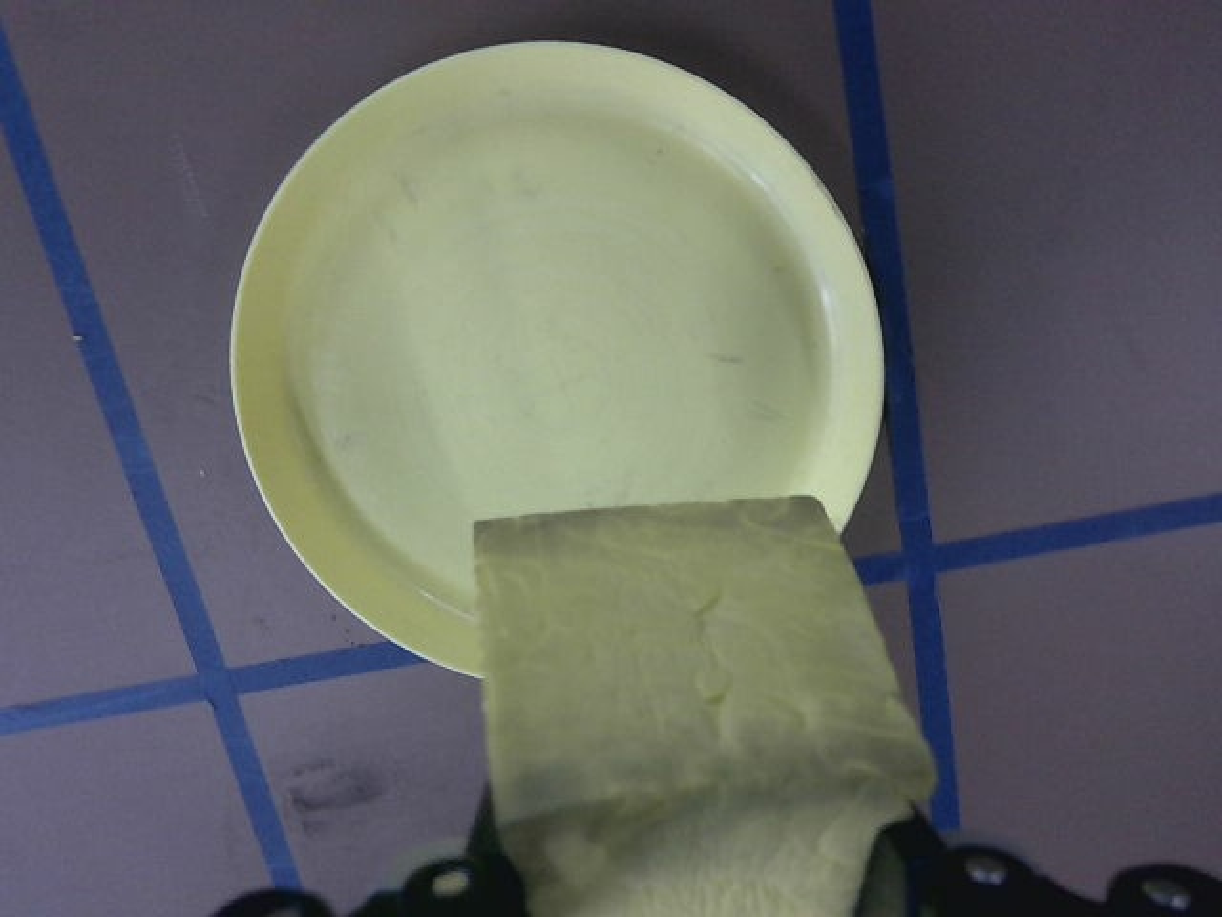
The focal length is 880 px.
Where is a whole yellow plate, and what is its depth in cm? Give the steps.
Location: (548, 281)
Edge pixels: (247, 452), (836, 214)
Size in the image = sqrt((836 - 247)**2 + (452 - 214)**2) = 635 px
Real size ~ 18.0 cm
Depth = focal length * real size / size in the image = 880 * 18.0 / 635 = 24.9 cm
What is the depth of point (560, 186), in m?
0.249
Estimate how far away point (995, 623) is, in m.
0.291
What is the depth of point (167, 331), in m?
0.263
